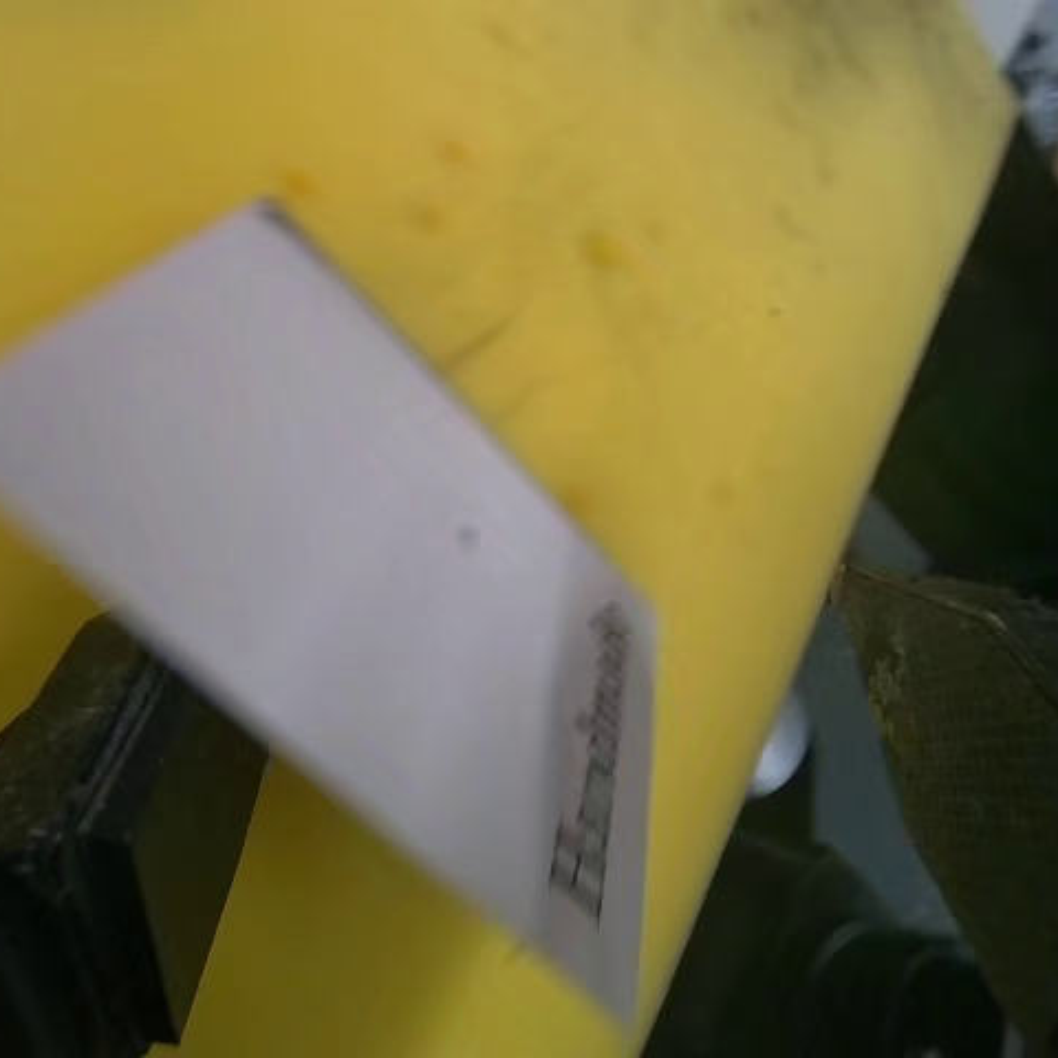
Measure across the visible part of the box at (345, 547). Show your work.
Physical size ~ 8.2 cm
Opposite edges: (79, 307), (647, 820)
Apparent size = sqrt((647 - 79)**2 + (820 - 307)**2) = 765 px
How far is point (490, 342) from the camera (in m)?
0.143
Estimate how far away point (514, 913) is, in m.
0.078
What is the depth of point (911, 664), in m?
0.089
